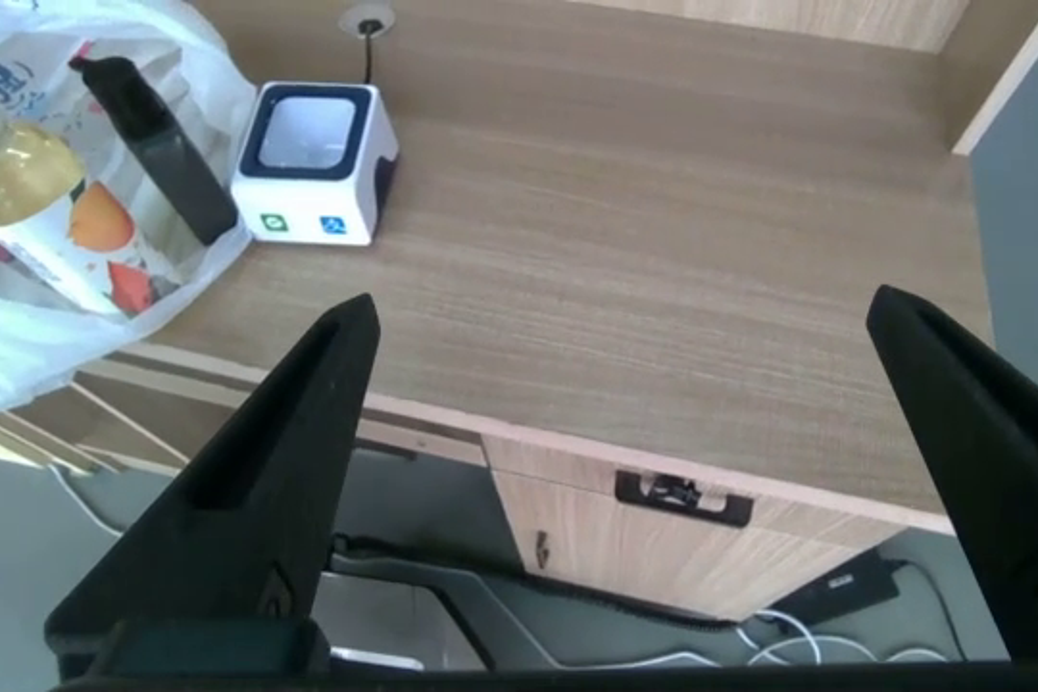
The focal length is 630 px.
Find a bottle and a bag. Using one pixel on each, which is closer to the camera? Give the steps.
Bottle: pixel (58, 220), depth ≈ 35.8 cm
Bag: pixel (27, 339), depth ≈ 39.7 cm
Depths: 35.8 < 39.7
Answer: bottle
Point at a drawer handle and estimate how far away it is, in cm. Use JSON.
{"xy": [673, 496], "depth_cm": 47.2}
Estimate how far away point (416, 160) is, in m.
0.536
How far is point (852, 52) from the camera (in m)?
0.625
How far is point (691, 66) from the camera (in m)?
0.608
